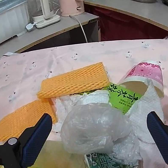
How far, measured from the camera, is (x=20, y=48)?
1.668ft

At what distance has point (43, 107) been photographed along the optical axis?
242mm

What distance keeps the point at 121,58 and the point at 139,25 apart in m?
0.328

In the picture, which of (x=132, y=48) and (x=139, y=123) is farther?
(x=132, y=48)

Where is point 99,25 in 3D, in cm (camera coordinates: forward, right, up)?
(66.2, 7.9, 32.1)

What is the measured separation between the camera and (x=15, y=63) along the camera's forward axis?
39.7 cm

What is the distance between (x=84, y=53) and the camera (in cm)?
36.5

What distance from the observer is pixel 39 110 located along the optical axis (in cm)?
24.1

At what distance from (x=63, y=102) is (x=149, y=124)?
0.170 meters

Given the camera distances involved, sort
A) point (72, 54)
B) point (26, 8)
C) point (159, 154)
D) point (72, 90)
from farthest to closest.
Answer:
point (26, 8) → point (72, 54) → point (72, 90) → point (159, 154)

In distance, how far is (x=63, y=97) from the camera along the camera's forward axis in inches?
9.65

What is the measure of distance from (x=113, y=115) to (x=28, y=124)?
15.7cm

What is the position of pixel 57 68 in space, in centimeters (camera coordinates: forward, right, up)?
(34.1, -7.0, 4.1)

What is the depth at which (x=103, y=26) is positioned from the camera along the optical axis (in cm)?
77.2

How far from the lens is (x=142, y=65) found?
0.827 feet

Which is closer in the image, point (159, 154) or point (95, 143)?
point (95, 143)

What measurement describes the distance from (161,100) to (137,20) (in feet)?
1.413

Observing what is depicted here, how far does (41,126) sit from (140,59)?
0.298 meters

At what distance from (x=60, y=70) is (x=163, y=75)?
0.838 ft

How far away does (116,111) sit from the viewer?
6.25 inches

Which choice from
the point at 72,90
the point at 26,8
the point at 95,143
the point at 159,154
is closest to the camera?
the point at 95,143

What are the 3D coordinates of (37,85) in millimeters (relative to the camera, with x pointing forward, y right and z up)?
(309, -114, -5)
